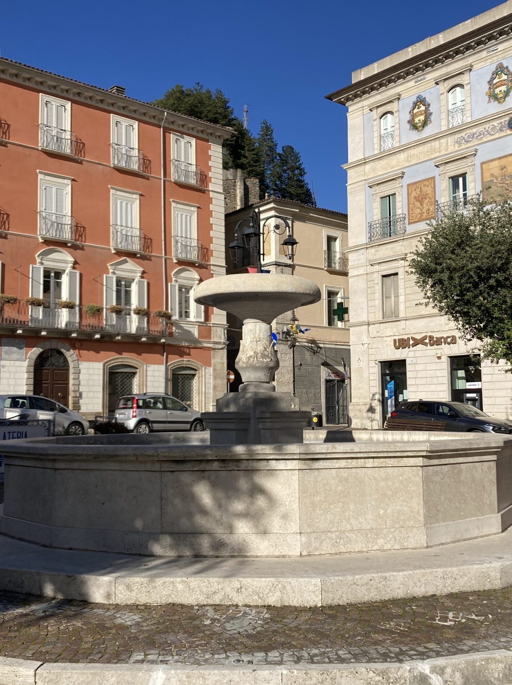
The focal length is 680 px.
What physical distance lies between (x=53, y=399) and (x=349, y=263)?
14.8 meters

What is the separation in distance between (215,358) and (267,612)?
100 feet

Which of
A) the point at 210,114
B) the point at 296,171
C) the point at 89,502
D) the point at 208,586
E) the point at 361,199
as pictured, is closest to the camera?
the point at 208,586

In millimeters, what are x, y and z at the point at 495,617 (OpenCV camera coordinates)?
(1718, 1969, 4883)

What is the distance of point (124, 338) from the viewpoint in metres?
31.6

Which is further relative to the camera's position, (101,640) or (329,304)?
(329,304)

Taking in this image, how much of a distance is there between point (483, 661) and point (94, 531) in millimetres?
3653

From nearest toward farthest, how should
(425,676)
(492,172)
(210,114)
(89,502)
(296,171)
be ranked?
(425,676), (89,502), (492,172), (210,114), (296,171)

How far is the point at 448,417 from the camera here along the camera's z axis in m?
21.6

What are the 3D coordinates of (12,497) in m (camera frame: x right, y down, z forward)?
(-2.59, 1.65, 7.25)

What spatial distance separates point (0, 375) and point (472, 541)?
24.6 metres

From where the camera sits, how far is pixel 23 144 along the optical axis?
2947cm

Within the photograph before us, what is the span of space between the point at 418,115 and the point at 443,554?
1066 inches

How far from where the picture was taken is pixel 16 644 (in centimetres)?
443

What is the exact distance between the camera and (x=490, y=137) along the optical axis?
2719cm

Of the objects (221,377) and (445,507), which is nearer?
(445,507)

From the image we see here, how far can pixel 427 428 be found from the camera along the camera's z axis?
21.6 meters

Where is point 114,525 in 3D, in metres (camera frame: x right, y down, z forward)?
(-1.30, 1.67, 6.26)

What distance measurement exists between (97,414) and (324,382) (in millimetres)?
14364

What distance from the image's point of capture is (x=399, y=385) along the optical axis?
98.9 feet

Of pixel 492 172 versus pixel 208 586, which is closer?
pixel 208 586

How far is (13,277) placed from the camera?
28.7 meters

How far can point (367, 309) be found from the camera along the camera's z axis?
31406 millimetres
